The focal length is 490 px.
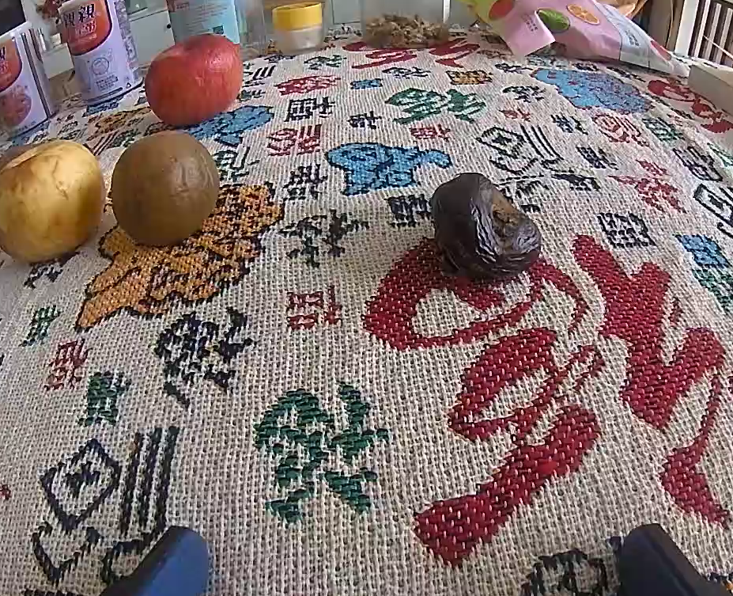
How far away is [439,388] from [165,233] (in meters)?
0.13

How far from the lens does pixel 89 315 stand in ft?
0.56

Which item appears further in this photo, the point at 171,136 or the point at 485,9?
the point at 485,9

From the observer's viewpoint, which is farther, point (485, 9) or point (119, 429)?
point (485, 9)

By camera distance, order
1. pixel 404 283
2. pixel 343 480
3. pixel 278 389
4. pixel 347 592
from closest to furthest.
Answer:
pixel 347 592, pixel 343 480, pixel 278 389, pixel 404 283

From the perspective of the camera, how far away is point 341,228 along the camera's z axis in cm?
18.7

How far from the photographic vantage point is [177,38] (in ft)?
1.28

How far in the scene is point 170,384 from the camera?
14.2cm

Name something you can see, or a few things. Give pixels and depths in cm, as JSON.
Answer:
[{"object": "dark wrinkled fruit", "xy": [485, 226], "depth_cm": 14.7}]

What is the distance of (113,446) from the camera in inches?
4.99

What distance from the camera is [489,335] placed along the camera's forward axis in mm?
144

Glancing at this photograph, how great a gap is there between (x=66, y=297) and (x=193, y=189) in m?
0.07

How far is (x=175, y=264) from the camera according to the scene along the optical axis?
0.18 meters

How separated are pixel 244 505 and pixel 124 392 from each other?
61mm

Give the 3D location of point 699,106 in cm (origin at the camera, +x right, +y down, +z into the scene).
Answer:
(26.1, -17.2, 30.9)

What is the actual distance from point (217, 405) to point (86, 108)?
1.410ft

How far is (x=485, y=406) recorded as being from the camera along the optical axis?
0.13 meters

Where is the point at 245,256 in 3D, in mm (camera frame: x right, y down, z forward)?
(-46, -16, 181)
